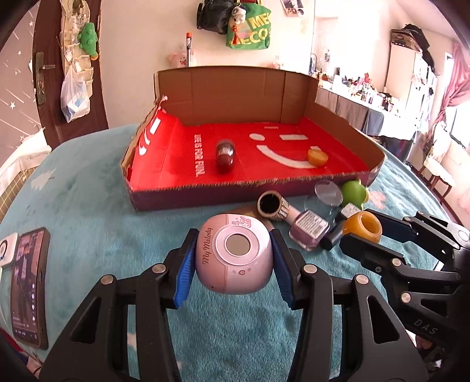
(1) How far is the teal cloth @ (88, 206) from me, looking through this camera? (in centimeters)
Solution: 19.1cm.
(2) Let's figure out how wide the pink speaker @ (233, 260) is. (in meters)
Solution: 0.045m.
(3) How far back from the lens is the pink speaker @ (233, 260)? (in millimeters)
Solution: 90mm.
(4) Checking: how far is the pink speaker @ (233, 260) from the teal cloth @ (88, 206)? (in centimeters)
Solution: 22.4cm.
